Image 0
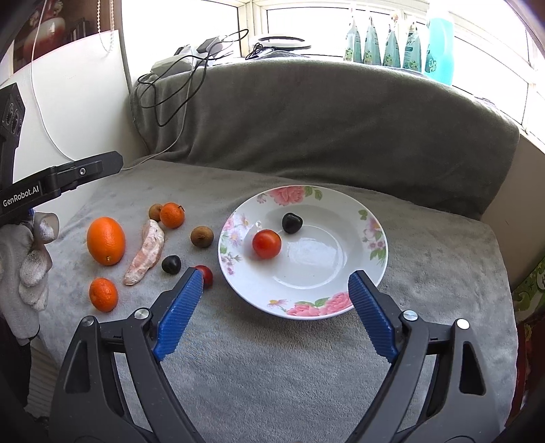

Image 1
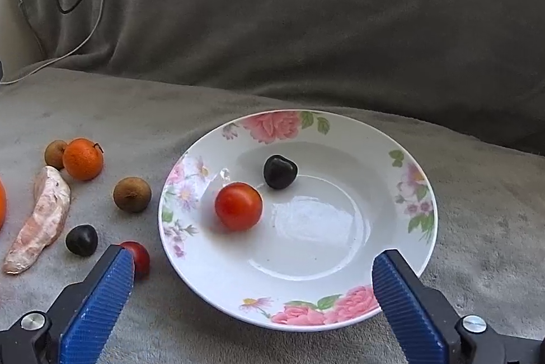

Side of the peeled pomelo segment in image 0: left.
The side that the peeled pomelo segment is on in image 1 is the left.
